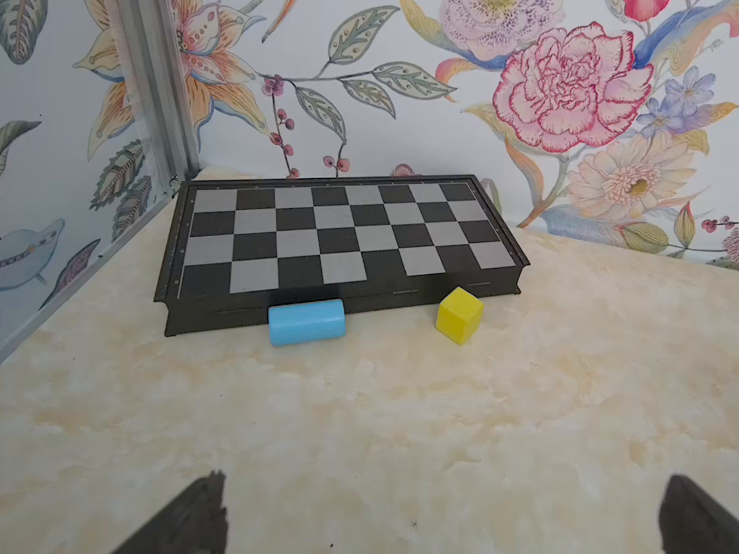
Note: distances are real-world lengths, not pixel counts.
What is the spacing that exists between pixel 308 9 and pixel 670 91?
1.242ft

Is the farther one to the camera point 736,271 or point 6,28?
point 736,271

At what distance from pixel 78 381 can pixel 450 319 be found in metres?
0.27

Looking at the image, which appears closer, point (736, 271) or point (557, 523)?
point (557, 523)

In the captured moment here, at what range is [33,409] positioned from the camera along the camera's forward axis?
0.34m

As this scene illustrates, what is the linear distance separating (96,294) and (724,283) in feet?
2.06

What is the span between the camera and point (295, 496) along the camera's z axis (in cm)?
29.6

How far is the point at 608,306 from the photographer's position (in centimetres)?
42.4

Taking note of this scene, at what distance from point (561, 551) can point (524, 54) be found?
15.90 inches

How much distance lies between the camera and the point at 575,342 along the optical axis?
1.280 ft

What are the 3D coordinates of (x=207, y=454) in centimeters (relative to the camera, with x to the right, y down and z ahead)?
(-10.0, 10.5, 31.5)

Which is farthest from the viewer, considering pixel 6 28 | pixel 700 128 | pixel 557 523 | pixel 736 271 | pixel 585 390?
pixel 736 271

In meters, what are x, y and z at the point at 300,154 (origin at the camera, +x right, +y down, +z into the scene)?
(-0.079, -0.141, 0.561)

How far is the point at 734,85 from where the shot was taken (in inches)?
15.26

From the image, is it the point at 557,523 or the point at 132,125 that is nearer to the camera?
the point at 557,523

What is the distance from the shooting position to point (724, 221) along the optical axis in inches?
18.58

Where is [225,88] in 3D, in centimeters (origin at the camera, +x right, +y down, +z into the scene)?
(-15.9, -20.2, 53.4)

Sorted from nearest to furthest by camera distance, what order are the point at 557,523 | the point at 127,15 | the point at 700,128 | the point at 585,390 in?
the point at 557,523 → the point at 585,390 → the point at 700,128 → the point at 127,15

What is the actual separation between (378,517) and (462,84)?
38.5cm

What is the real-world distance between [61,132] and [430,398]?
1.296ft

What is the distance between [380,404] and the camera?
0.34m

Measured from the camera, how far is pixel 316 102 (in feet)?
1.69

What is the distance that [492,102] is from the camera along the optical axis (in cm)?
46.2
